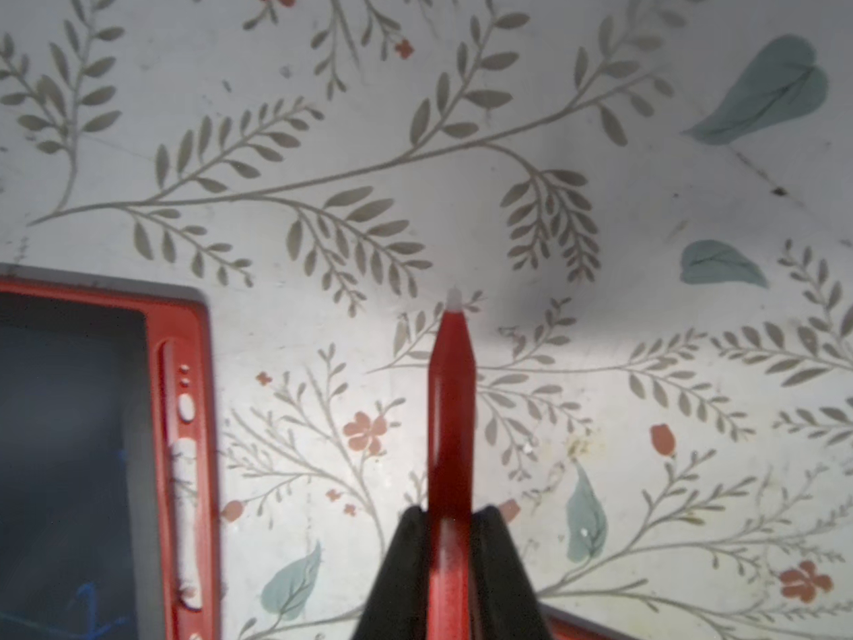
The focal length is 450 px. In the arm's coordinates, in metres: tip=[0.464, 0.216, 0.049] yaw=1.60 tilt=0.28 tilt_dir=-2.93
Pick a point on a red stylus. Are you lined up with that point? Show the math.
Red stylus: at (450, 410)
Spot straight below the gripper: (460, 533)
Offset right in the picture ≈ -0.002 m
Offset up in the picture ≈ 0.028 m
Picture right, in the arm's axes = (cos(yaw), sin(yaw)) = (cos(1.60), sin(1.60)) = (-0.029, 1.000)
Picture up, in the arm's axes = (-sin(yaw), cos(yaw)) = (-1.000, -0.029)
Move = offset right × picture right + offset up × picture up = -0.002 × (-0.029, 1.000) + 0.028 × (-1.000, -0.029) = (-0.028, -0.003) m
New position = tip + move = (0.464, 0.216) + (-0.028, -0.003) = (0.436, 0.213) m
Length of the move = √((-0.028)² + (-0.003)²) = 0.028 m
Lined up (within 0.02 m)? 0.028 ≥ 0.02, so no
